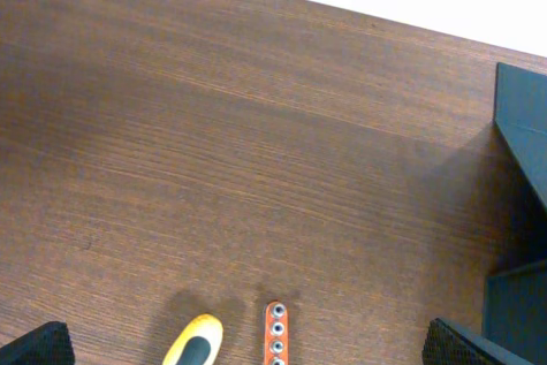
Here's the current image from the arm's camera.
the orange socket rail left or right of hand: right
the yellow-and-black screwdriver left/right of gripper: left
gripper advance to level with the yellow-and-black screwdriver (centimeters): 10.6
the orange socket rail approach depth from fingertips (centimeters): 14.0
